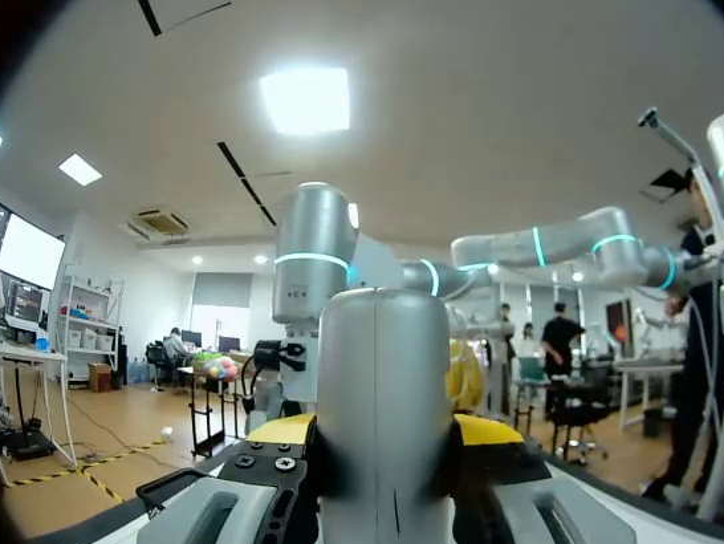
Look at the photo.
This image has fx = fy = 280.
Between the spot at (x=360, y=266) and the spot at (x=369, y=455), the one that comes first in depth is the spot at (x=369, y=455).
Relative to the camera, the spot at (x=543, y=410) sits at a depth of 3.1 m.
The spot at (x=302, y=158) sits 2.4 m from the camera.
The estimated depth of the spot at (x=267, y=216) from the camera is 3.5 m.
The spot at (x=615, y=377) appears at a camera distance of 2.3 m.
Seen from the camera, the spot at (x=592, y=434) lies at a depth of 1.6 m.
